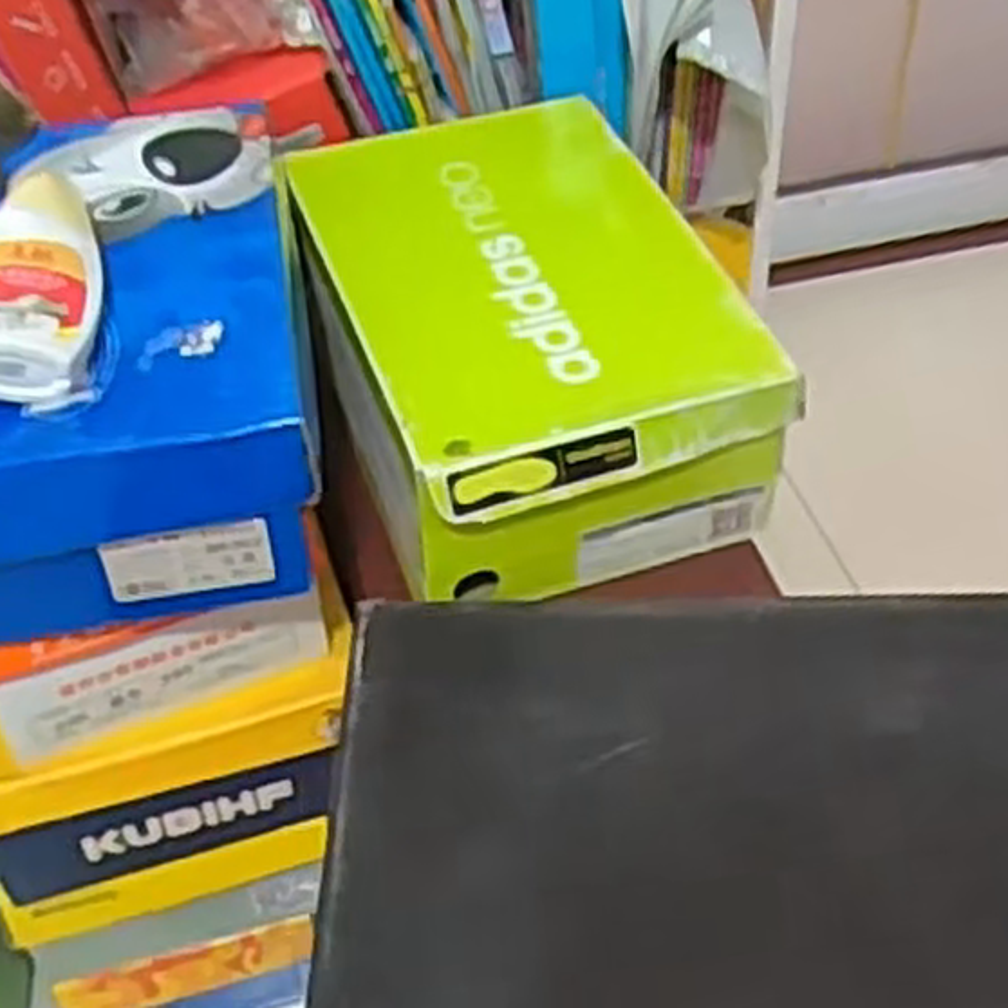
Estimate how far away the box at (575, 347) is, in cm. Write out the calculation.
Edges: (503, 111), (611, 580)
Physical size ≈ 26.2 cm
Apparent size = √((611 - 503)² + (580 - 111)²) = 481 px
Focal length ≈ 1400 px
Distance from the camera = focal length × physical size / apparent size = 1400 × 26.2 / 481 = 76.3 cm
